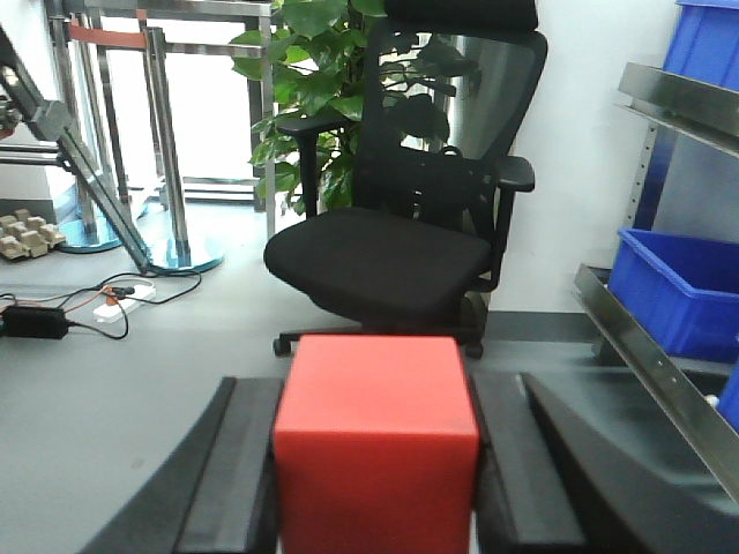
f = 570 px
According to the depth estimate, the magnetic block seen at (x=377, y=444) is 0.08m from the camera.
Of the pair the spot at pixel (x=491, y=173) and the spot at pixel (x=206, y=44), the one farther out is the spot at pixel (x=206, y=44).
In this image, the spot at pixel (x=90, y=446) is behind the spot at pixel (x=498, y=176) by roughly 0.22m.
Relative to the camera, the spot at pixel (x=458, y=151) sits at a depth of 1.55m.
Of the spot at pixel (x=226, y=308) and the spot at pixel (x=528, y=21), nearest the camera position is the spot at pixel (x=528, y=21).
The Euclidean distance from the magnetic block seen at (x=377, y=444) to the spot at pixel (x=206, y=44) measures 2.14m.
